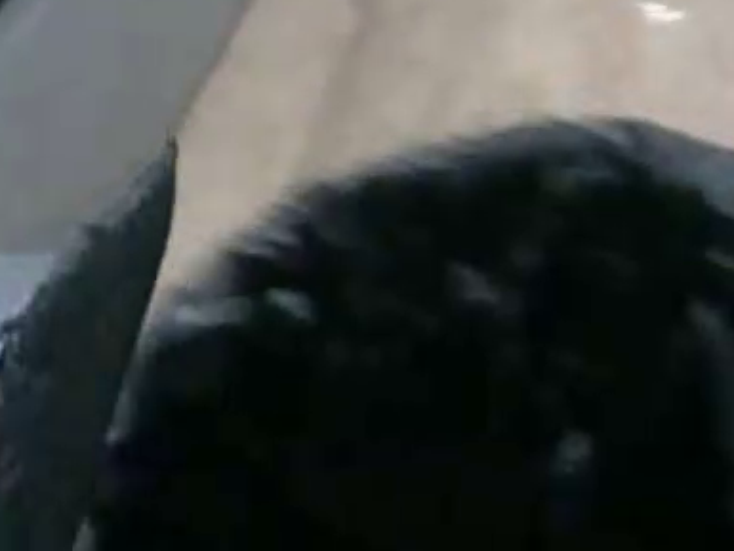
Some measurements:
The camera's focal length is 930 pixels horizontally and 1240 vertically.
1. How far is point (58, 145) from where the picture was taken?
0.75 m
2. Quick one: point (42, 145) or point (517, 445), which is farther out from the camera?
Point (42, 145)
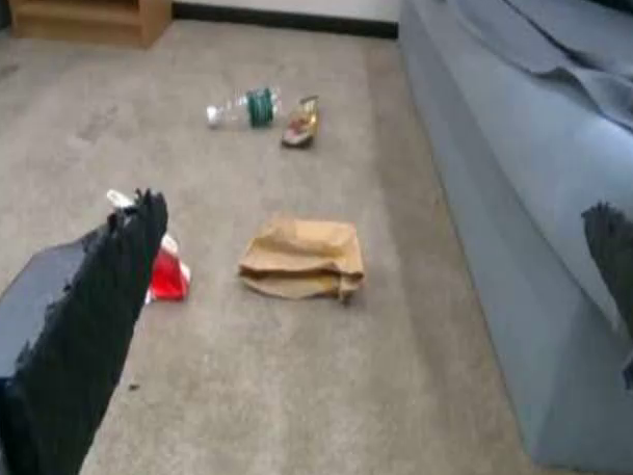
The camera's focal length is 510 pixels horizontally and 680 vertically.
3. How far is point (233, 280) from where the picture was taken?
0.79 m
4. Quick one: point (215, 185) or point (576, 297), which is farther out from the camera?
Point (215, 185)
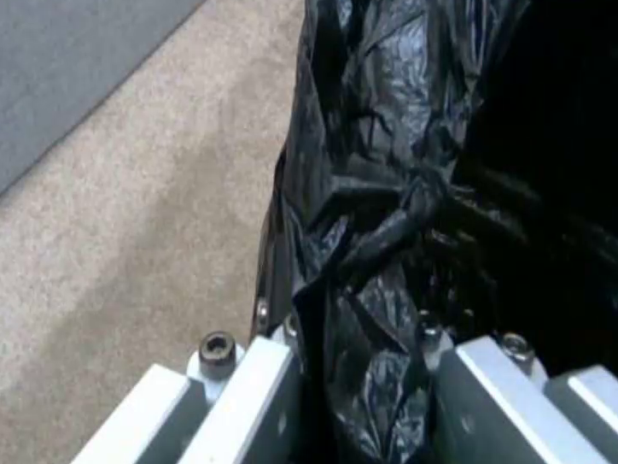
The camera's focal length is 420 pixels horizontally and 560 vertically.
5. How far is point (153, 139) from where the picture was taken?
0.52 m
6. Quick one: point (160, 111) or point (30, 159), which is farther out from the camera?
Point (160, 111)
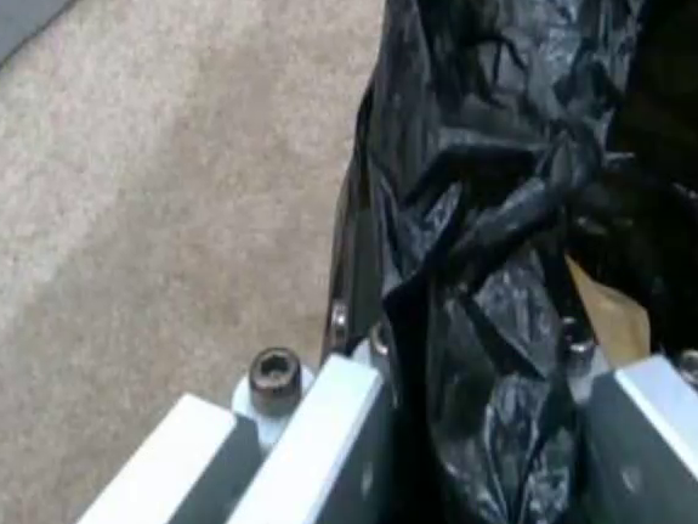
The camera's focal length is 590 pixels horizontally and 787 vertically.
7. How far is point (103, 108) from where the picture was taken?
0.48 m
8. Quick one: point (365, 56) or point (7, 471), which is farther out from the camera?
Point (365, 56)
